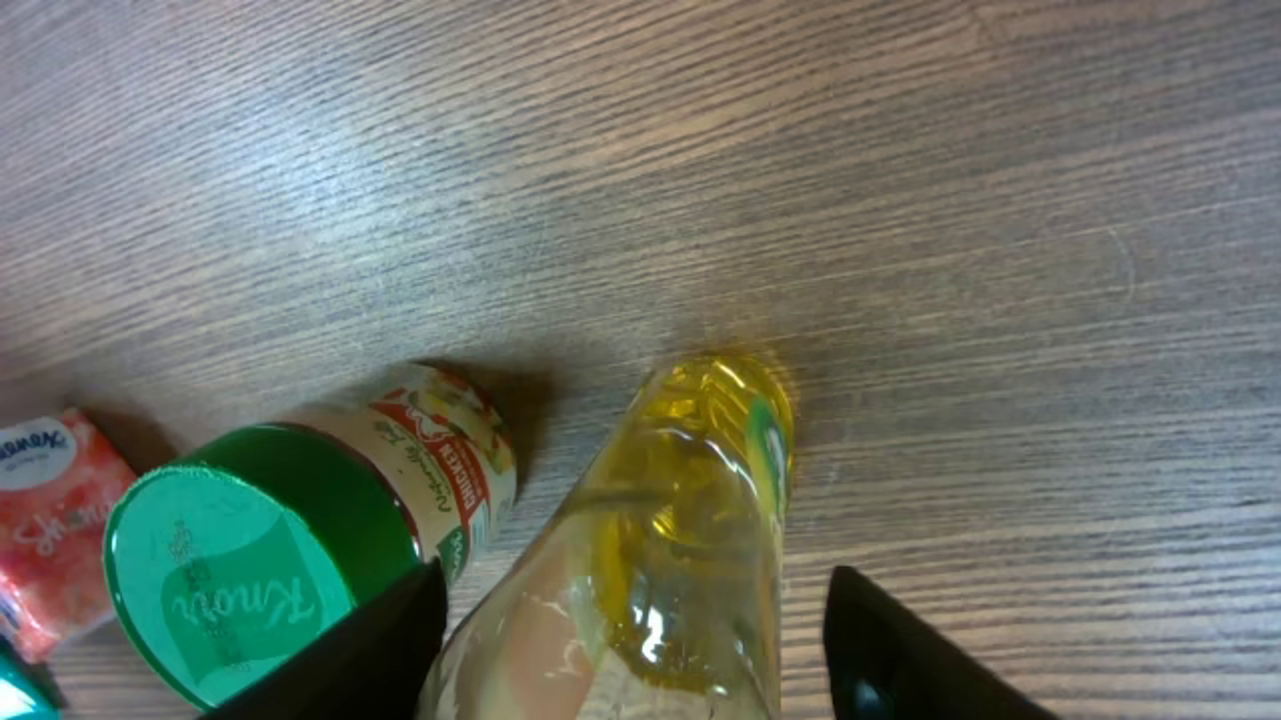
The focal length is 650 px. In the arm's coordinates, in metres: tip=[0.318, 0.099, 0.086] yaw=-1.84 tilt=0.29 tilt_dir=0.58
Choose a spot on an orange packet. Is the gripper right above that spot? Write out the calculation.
Orange packet: pixel (65, 471)
Where the gripper would land: (709, 400)
Error right in the picture ≈ -0.227 m
Error up in the picture ≈ -0.038 m
Picture right, in the arm's axes = (cos(yaw), sin(yaw)) = (cos(-1.84), sin(-1.84)) = (-0.266, -0.964)
Picture up, in the arm's axes = (-sin(yaw), cos(yaw)) = (0.964, -0.266)
Move = error right * picture right + error up * picture up = -0.227 * (-0.266, -0.964) + (-0.038) * (0.964, -0.266) = (0.024, 0.229) m
Goal = tip + move = (0.318, 0.099) + (0.024, 0.229) = (0.342, 0.328) m
Distance to move = sqrt(0.024^2 + 0.229^2) = 0.230 m
Lined up (within 0.02 m)? 0.230 >= 0.02, so no
